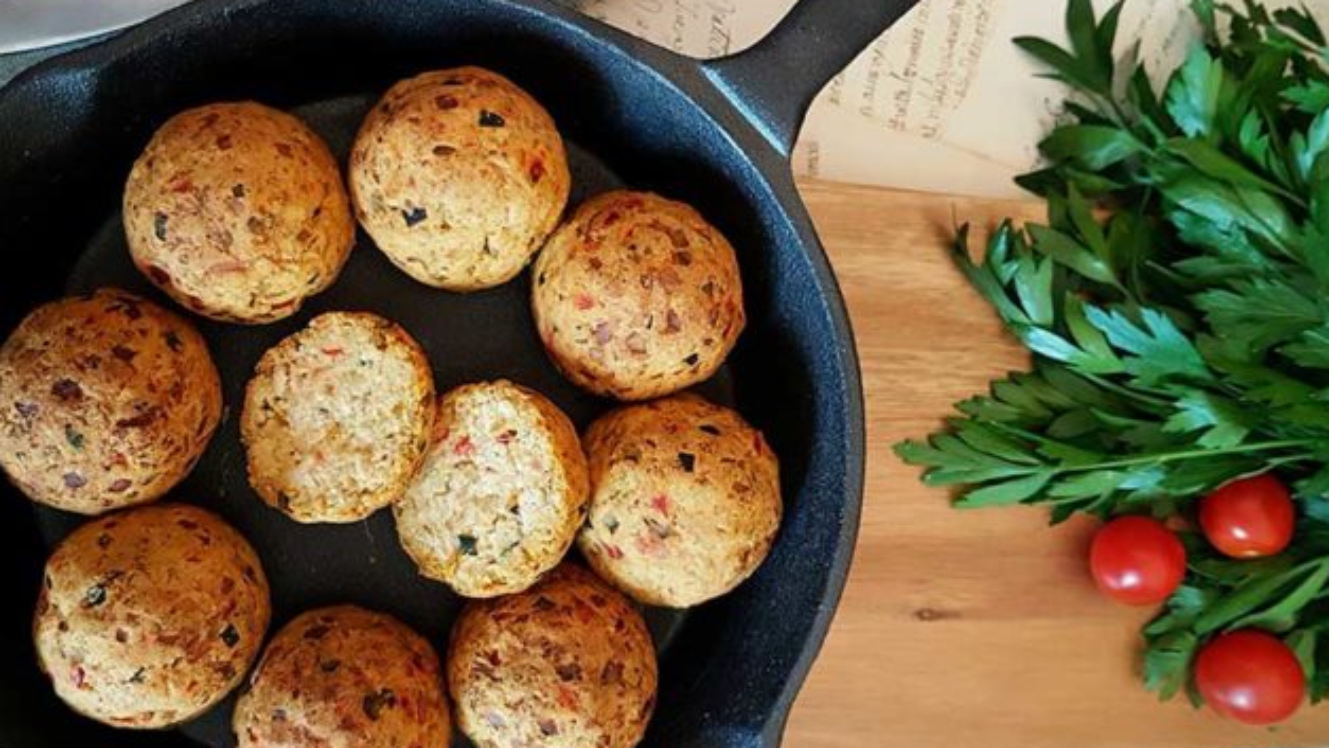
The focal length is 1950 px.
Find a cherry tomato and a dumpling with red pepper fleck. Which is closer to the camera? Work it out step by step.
Cherry tomato: at (1249, 677), depth ~ 56.9 cm
Dumpling with red pepper fleck: at (100, 401), depth ~ 46.4 cm
Compare the depths: 46.4 < 56.9
Answer: dumpling with red pepper fleck
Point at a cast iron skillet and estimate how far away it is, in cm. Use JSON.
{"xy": [331, 79], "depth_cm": 52.9}
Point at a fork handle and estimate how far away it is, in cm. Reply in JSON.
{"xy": [98, 5], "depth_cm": 51.4}
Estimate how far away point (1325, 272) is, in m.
0.54
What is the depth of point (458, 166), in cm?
47.5
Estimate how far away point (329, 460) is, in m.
0.49
